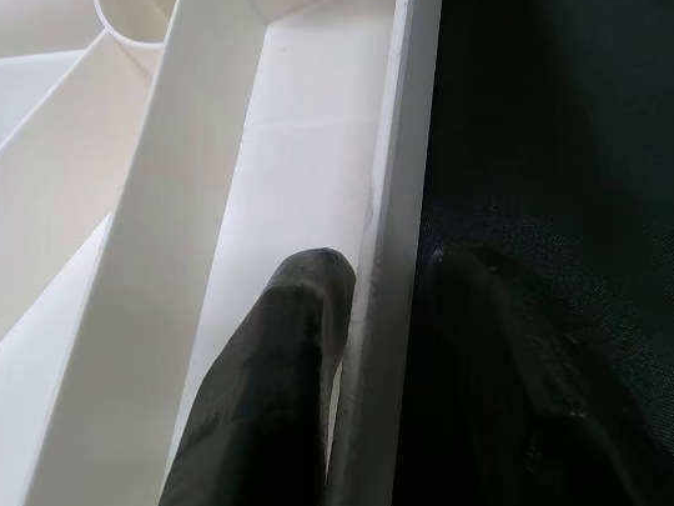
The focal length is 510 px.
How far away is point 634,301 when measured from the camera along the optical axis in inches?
3.15

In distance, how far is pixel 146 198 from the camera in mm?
114

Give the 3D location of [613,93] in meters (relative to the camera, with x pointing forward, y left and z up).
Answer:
(0.104, -0.058, 0.034)

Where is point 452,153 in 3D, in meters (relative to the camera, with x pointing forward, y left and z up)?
(0.102, -0.023, 0.020)

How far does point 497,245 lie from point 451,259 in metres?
0.01

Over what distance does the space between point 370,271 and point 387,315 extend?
0.034 ft

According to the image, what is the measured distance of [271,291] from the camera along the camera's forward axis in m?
0.09

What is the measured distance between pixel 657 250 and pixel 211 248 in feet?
0.28

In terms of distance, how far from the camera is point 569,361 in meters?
0.07

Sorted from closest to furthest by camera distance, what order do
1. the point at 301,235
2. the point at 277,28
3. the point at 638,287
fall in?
the point at 638,287 → the point at 301,235 → the point at 277,28

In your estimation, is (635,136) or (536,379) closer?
(536,379)

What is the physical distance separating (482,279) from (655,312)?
0.03 m

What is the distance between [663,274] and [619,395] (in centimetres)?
2.9

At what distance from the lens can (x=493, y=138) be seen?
0.340ft

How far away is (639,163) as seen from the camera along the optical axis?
95 mm

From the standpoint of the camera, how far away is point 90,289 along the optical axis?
0.346 ft

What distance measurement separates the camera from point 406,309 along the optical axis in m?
0.10

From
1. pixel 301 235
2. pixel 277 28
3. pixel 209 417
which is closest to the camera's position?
pixel 209 417

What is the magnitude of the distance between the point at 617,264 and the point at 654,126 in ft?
0.12

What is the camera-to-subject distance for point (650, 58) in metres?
0.10

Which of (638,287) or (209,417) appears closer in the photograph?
(209,417)

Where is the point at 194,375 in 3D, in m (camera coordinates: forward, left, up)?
(0.100, 0.028, -0.024)

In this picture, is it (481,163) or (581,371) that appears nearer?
(581,371)
